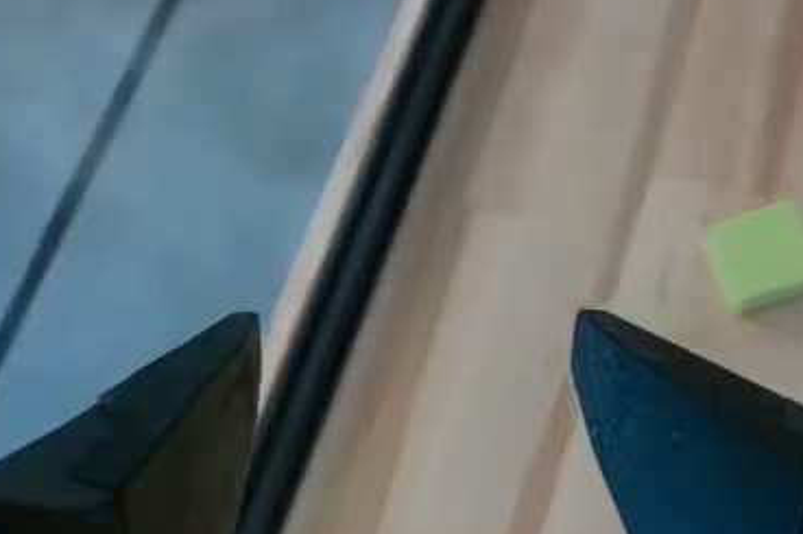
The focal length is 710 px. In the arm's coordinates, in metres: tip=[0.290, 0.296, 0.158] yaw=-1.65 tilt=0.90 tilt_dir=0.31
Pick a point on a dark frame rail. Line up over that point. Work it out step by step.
Dark frame rail: pixel (402, 197)
Where the gripper would land: (605, 474)
Offset right in the picture ≈ -0.070 m
Offset up in the picture ≈ 0.124 m
Picture right, in the arm's axes = (cos(yaw), sin(yaw)) = (cos(-1.65), sin(-1.65)) = (-0.079, -0.997)
Picture up, in the arm's axes = (-sin(yaw), cos(yaw)) = (0.997, -0.079)
Move = offset right × picture right + offset up × picture up = -0.070 × (-0.079, -0.997) + 0.124 × (0.997, -0.079) = (0.129, 0.060) m
Goal = tip + move = (0.290, 0.296) + (0.129, 0.060) = (0.419, 0.356) m
Length of the move = √(0.129² + 0.060²) = 0.142 m
Already lined up (within 0.02 m)? 0.142 ≥ 0.02, so no
